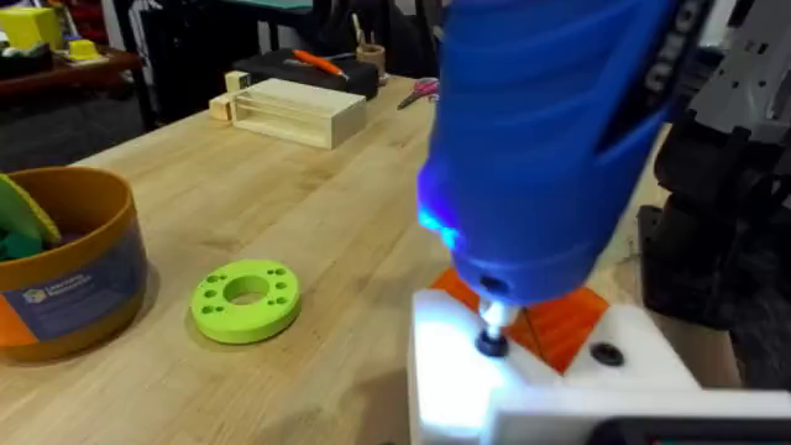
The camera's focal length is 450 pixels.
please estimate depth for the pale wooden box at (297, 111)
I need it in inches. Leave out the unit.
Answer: 26.7
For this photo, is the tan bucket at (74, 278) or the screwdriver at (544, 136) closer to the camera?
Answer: screwdriver
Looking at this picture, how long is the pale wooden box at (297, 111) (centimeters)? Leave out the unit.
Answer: 21.6
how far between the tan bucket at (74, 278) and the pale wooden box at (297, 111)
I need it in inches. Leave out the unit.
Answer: 17.1
